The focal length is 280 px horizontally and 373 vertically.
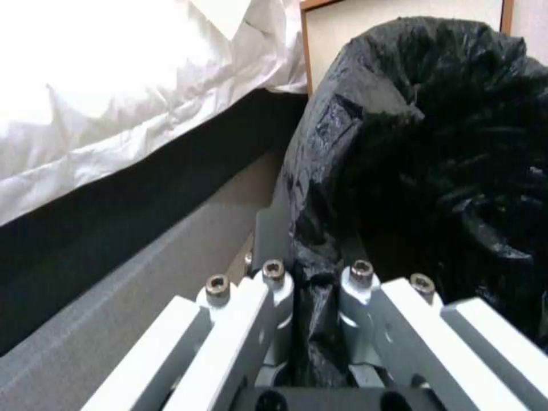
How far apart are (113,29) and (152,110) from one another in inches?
3.68

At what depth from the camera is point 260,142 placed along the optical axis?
0.734 m

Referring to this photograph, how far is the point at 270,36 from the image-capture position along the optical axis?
0.564 metres

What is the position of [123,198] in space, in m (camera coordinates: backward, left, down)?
(-0.445, 0.240, -0.008)

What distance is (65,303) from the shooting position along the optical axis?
0.402 meters

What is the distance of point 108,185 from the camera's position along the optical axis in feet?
1.382

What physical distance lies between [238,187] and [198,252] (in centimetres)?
20.3

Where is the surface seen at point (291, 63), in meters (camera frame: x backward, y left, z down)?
(-0.695, -0.047, -0.266)

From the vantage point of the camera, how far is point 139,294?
47.7 cm

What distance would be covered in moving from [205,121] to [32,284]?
337mm

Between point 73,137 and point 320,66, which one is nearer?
point 73,137

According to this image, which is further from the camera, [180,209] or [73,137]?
[180,209]

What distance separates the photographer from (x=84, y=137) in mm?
358

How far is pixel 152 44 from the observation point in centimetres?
41.6

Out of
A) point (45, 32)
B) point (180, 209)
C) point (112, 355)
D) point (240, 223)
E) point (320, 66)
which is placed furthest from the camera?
point (240, 223)

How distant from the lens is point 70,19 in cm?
33.7

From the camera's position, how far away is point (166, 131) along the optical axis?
46.5 cm

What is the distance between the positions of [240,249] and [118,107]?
453mm

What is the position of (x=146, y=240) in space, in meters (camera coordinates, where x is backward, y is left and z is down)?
(-0.497, 0.225, 0.047)

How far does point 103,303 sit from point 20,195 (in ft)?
0.542

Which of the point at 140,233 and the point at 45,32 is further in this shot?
the point at 140,233

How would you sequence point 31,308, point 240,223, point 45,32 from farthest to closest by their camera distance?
point 240,223, point 31,308, point 45,32

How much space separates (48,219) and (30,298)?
3.24 inches
